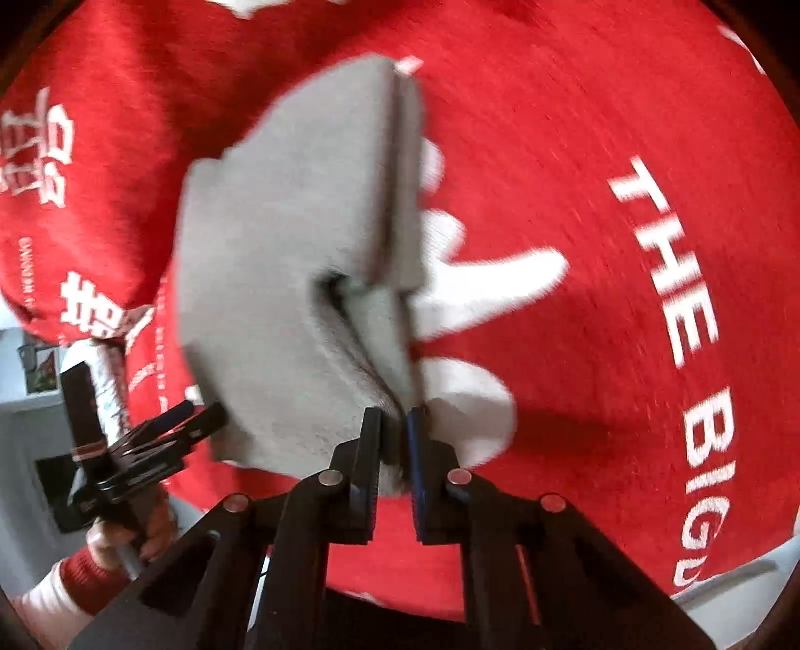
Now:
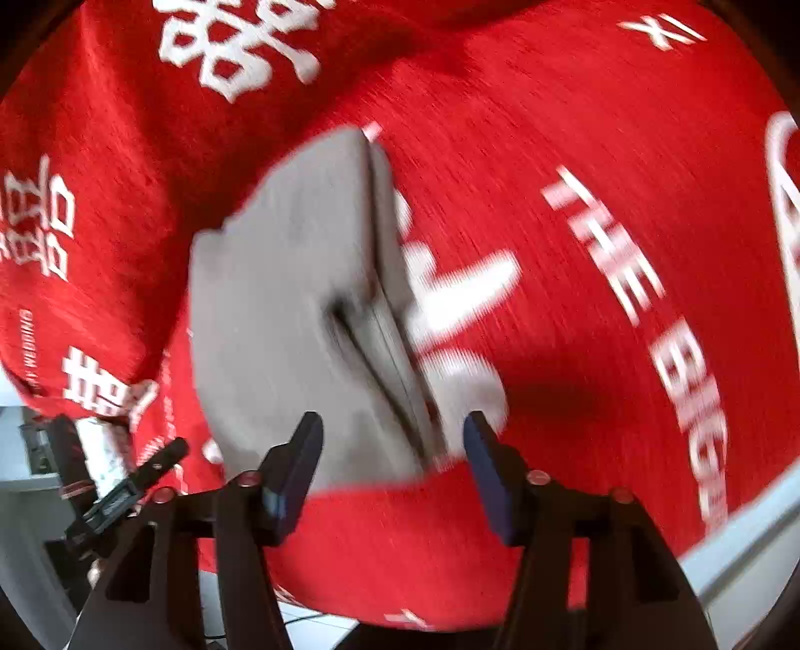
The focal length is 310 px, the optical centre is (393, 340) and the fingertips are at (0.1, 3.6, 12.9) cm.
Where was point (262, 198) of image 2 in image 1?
[269, 128]
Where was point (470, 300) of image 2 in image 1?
[499, 291]
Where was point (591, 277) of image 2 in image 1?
[646, 298]
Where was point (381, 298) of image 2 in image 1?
[384, 274]
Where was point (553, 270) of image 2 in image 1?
[604, 279]
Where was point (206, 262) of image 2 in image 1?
[202, 195]
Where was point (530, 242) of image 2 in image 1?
[584, 238]
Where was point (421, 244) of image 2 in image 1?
[448, 208]
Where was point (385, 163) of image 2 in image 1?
[419, 104]
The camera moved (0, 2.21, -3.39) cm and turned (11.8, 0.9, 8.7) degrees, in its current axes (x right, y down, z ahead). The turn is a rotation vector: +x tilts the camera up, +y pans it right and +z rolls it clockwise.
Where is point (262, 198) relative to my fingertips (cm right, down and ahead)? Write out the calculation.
Same point in image 1: (269, 128)
Lens distortion: too large to triangulate
Depth: about 23.8 cm
Right of the camera: about -11.7 cm
Down from the camera: about -12.7 cm
Offset = (right, down, depth) - fingertips = (-11.7, -12.7, 23.8) - (0.1, 3.6, 12.9) = (-11.8, -16.3, 10.9) cm
Would closing now pinch that exact spot? no
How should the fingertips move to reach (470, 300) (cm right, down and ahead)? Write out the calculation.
Same point in image 1: (499, 291)
Lens distortion: small
Corrected for the turn = (499, 291) rotated by (-11.8, -0.9, -8.7) degrees = (488, 340)
Parallax in y = 340 - 300 = 40 px
Pixels from centre = 340 - 340 = 0 px
Depth = (focal length * move down - pixels from centre * move ahead) / parallax = (310 * 2.21 - 0 * (-3.39)) / 40 = (685.1 - 0) / 40 = 685.1 / 40 = 17.1 cm
Right of the camera: about 4.4 cm
Down from the camera: about -2.3 cm
Offset = (right, down, depth) - fingertips = (4.4, -2.3, 17.1) - (0.1, 3.6, 12.9) = (4.3, -5.9, 4.2) cm
Would closing now pinch that exact spot? no
